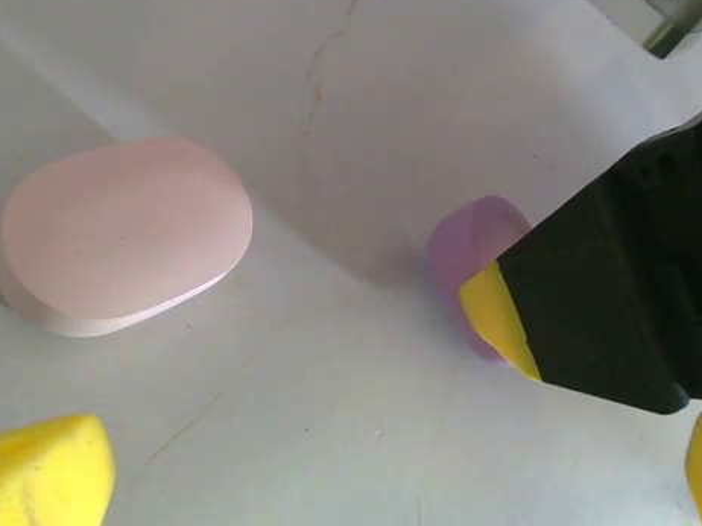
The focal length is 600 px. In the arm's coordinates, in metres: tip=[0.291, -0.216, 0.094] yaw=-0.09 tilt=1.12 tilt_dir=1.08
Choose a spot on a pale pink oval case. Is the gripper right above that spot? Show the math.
Pale pink oval case: pixel (122, 234)
Where the gripper would land: (199, 489)
Offset right in the picture ≈ -0.037 m
Offset up in the picture ≈ 0.048 m
Picture right, in the arm's axes = (cos(yaw), sin(yaw)) = (cos(-0.09), sin(-0.09)) = (0.996, -0.090)
Picture up, in the arm's axes = (-sin(yaw), cos(yaw)) = (0.090, 0.996)
Move = offset right × picture right + offset up × picture up = -0.037 × (0.996, -0.090) + 0.048 × (0.090, 0.996) = (-0.033, 0.051) m
Goal = tip + move = (0.291, -0.216) + (-0.033, 0.051) = (0.258, -0.165) m
Length of the move = √((-0.033)² + 0.051²) = 0.061 m
Lined up (within 0.02 m)? 0.061 ≥ 0.02, so no
